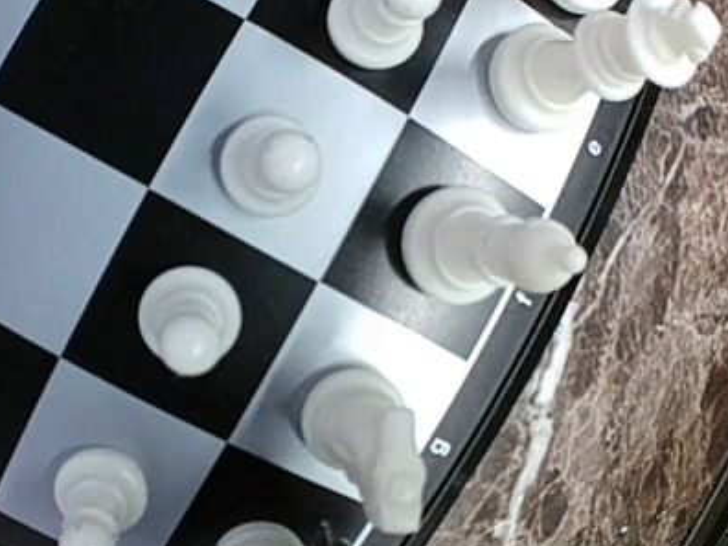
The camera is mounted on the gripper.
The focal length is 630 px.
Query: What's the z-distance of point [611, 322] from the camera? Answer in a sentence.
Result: It's 142 millimeters away.
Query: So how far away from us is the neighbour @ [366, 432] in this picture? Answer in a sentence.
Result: That's 88 millimeters.
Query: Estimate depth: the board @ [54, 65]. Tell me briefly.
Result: Estimated at 87 millimeters.
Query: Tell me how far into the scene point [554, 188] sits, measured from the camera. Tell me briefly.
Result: Around 114 millimeters.
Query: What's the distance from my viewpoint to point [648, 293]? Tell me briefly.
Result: About 144 millimeters from the camera.
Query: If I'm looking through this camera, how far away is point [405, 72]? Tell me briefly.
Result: About 103 millimeters.
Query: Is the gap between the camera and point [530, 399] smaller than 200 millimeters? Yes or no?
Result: yes
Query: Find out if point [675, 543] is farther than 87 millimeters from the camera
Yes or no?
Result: yes
